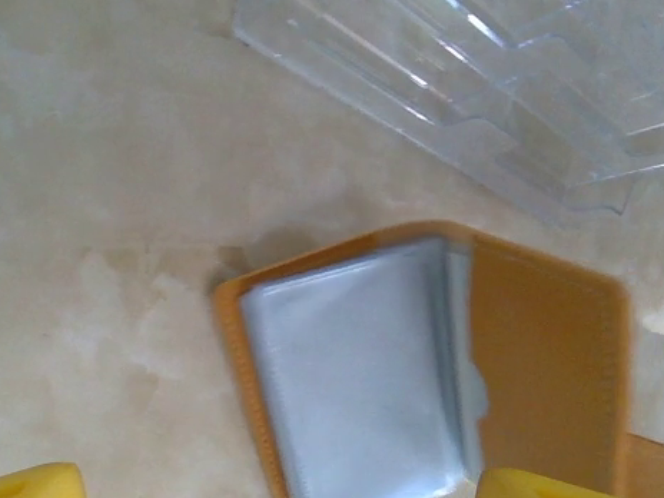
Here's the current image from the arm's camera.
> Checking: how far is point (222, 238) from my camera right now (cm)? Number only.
17.7
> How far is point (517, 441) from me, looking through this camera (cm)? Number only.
16.8
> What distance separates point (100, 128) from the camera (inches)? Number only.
6.0
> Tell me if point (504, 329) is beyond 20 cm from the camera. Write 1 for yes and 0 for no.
0
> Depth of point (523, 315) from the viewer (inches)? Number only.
6.1
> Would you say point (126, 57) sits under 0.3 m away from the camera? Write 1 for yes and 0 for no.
1
